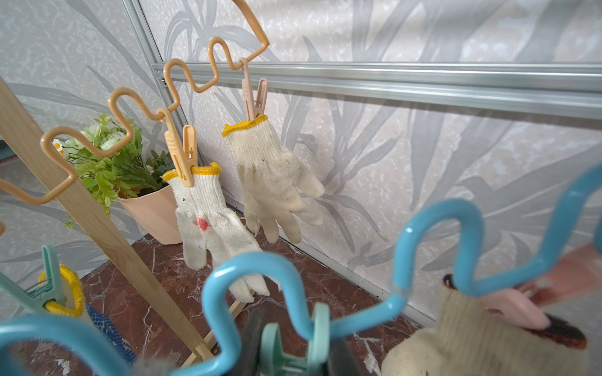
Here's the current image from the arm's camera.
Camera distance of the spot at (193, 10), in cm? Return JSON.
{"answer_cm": 43.8}
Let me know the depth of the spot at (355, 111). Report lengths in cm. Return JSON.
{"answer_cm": 33.5}
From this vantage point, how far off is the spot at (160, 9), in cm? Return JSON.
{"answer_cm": 50.1}
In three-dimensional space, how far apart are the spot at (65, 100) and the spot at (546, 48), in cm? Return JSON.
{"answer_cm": 82.4}
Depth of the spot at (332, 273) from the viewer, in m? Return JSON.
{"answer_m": 0.511}
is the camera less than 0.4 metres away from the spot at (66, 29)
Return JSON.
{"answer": false}
